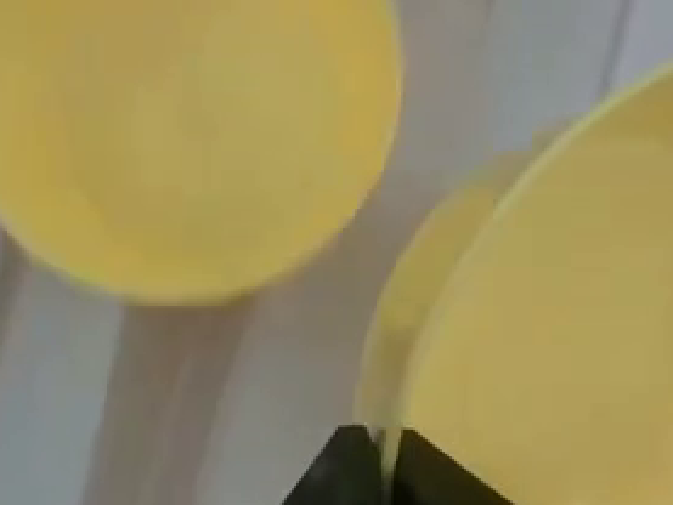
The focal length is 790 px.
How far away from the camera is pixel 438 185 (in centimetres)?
25.7

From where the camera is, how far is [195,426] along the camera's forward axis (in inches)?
9.84

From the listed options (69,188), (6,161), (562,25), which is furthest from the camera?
(562,25)

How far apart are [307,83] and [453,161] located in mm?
52

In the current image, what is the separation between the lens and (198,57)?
250mm

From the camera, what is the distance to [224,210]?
24.7 centimetres

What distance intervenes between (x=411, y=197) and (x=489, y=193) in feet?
0.461

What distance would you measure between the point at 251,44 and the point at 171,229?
0.205ft

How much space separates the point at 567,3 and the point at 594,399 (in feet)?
0.506

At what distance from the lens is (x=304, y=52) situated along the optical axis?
0.824 feet

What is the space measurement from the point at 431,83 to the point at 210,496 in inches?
5.92

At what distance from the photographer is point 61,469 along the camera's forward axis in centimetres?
24.7

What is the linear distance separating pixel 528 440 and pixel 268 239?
0.336ft

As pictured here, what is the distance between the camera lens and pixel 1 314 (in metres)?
0.247

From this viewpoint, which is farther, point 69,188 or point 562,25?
point 562,25

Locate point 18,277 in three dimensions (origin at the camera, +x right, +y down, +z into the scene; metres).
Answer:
(-0.102, 0.008, 0.248)

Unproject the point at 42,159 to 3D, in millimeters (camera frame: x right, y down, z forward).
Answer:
(-86, -27, 231)

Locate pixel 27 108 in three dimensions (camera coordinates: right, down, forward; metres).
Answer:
(-0.090, -0.042, 0.229)

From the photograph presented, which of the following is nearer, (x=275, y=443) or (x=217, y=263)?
(x=217, y=263)

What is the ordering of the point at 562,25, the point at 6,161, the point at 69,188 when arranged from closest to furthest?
the point at 6,161
the point at 69,188
the point at 562,25

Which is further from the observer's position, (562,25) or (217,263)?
(562,25)

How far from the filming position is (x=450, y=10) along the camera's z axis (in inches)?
10.22

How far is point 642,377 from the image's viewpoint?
15.5cm
